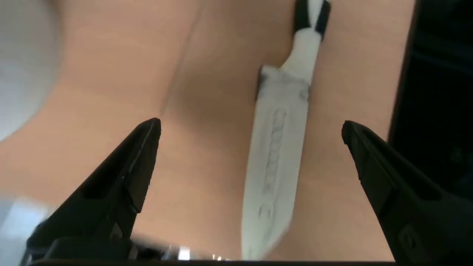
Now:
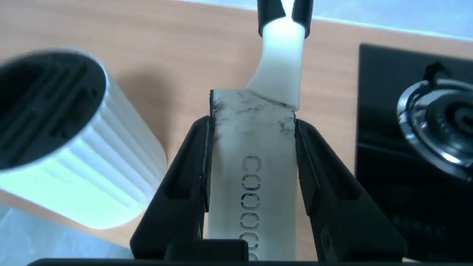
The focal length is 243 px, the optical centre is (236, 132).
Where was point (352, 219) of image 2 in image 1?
on the gripper
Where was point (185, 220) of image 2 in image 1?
on the gripper
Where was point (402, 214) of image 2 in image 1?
[452, 137]
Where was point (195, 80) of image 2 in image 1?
out of view
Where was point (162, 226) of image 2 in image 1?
on the gripper
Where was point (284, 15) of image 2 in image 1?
moved
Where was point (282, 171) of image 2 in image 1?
moved
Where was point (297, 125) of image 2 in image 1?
on the gripper
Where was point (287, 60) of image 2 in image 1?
moved
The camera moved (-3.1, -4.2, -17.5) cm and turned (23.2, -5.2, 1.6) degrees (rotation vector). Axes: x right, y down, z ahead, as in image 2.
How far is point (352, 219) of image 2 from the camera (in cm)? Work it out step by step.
Same point in image 1: it moves with the camera, so can't triangulate
Estimated depth ≈ 7.4 cm
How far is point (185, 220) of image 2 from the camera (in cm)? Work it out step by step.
Same point in image 1: it moves with the camera, so can't triangulate
Estimated depth ≈ 7.4 cm
